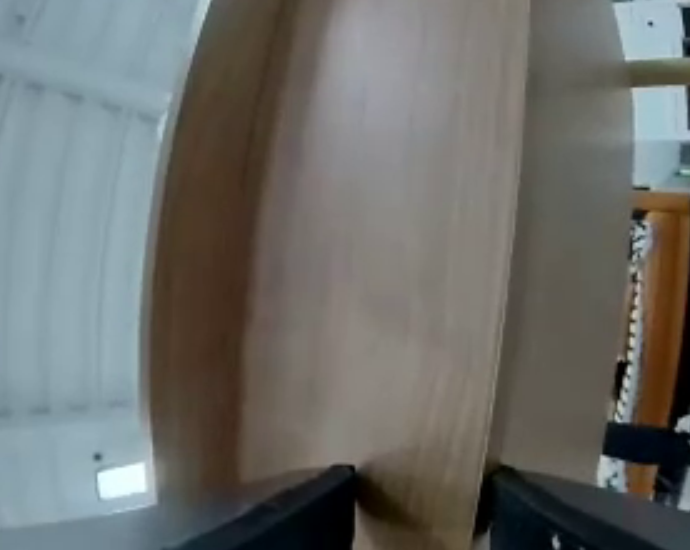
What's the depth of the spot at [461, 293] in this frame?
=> 9.2 centimetres
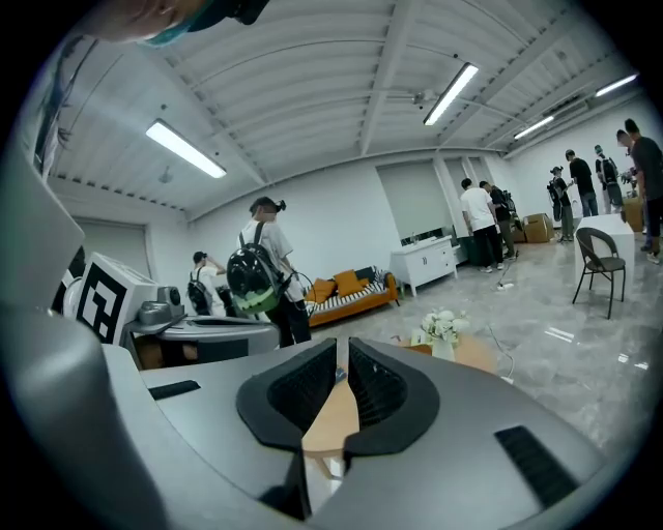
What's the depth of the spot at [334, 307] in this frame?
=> 215.1 centimetres
